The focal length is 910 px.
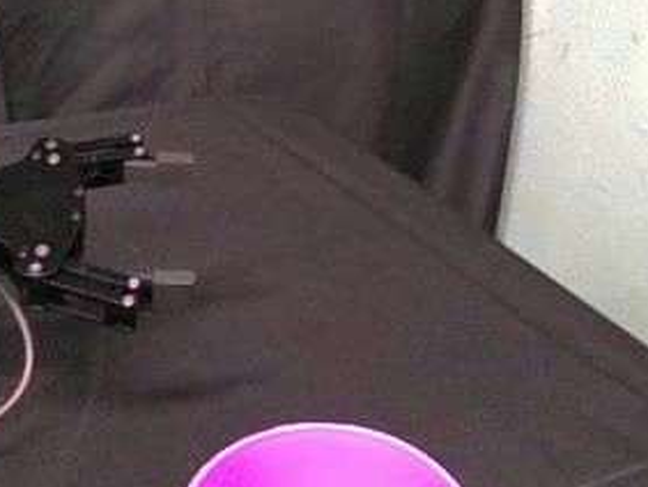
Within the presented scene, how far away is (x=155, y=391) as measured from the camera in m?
0.469

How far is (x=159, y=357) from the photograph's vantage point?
19.55 inches

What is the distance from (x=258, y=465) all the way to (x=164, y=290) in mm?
240

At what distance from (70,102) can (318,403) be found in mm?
482

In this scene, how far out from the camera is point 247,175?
0.720 meters

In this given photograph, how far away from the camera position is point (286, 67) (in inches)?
35.44

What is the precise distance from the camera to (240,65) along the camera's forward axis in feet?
2.897

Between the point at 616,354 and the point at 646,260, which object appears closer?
the point at 616,354

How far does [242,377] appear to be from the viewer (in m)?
0.484

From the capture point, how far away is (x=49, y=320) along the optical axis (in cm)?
52.3

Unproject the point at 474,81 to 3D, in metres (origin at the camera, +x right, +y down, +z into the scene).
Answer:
(0.159, -0.172, 0.990)

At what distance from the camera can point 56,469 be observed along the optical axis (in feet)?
1.354

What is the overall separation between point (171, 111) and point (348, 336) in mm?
395

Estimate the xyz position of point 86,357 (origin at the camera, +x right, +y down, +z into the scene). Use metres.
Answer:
(-0.132, 0.063, 0.493)

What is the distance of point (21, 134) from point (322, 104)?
306mm

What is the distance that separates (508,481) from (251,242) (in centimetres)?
26.5

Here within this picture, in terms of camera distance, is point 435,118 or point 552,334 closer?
point 552,334

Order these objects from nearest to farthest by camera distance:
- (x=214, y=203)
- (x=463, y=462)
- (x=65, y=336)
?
(x=463, y=462) < (x=65, y=336) < (x=214, y=203)

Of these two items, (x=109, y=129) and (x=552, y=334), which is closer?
(x=552, y=334)

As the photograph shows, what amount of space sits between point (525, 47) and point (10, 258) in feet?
2.415

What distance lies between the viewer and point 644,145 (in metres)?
0.870

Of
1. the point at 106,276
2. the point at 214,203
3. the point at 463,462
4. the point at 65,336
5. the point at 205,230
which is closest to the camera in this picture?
the point at 106,276

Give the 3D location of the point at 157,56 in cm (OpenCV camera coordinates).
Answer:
(-15.8, -17.6, 85.2)
